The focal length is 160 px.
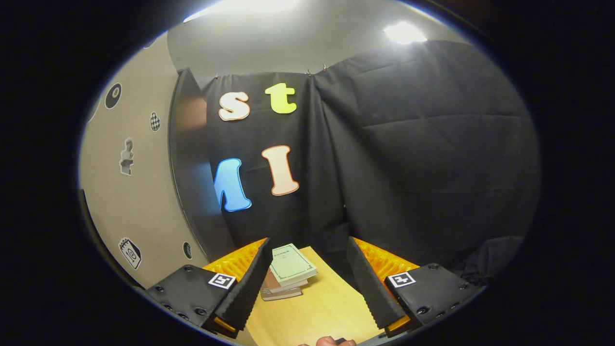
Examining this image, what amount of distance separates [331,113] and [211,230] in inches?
35.56

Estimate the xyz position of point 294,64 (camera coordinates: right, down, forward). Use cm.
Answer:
(-10.9, -101.8, 98.6)

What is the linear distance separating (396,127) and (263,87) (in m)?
0.858

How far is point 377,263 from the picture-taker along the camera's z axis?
87mm

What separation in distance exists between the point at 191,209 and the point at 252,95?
0.848m

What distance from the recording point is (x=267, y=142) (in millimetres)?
859

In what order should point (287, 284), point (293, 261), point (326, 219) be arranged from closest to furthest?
point (287, 284), point (293, 261), point (326, 219)

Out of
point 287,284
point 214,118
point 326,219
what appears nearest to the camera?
point 287,284

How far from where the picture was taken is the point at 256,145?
83.0 centimetres

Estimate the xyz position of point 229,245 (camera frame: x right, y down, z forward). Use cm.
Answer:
(-32.0, 33.4, 50.8)

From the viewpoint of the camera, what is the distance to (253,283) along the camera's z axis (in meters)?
0.076

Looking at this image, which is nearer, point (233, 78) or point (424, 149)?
point (424, 149)

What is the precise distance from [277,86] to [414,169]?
1.006 metres

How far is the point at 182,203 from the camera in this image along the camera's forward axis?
26.1 cm

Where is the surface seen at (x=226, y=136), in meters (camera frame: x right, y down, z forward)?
(-0.441, -0.227, 0.748)

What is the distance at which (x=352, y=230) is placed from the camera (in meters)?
0.822

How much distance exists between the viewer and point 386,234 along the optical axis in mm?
668

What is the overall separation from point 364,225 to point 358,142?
50.8cm

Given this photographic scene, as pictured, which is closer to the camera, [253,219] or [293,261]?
[293,261]

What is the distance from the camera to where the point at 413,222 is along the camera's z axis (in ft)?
1.874

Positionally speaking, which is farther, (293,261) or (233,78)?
(233,78)

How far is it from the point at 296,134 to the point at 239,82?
1.908 feet

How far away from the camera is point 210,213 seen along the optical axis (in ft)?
1.421
